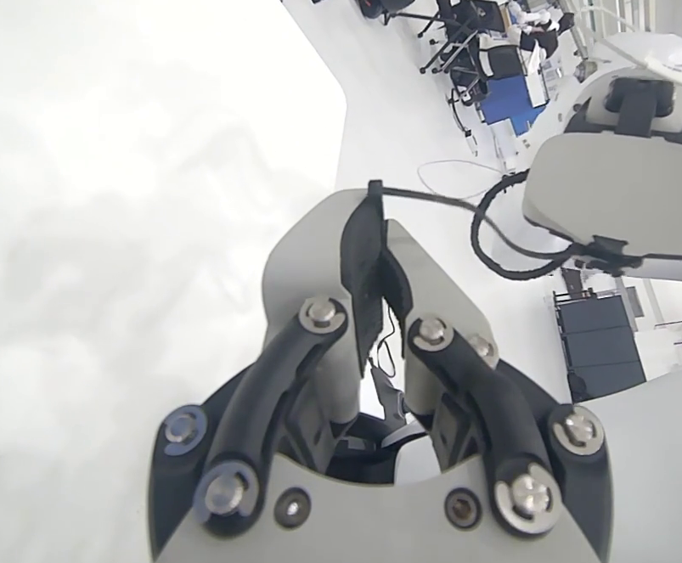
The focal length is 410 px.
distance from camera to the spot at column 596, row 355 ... 165.0 in
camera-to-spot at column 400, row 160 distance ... 99.0 in
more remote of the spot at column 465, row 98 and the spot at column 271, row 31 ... the spot at column 465, row 98
